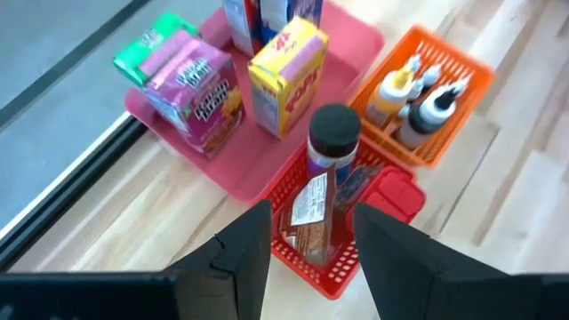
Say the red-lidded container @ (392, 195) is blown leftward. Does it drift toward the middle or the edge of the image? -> the middle
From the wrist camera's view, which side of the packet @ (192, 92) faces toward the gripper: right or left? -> right
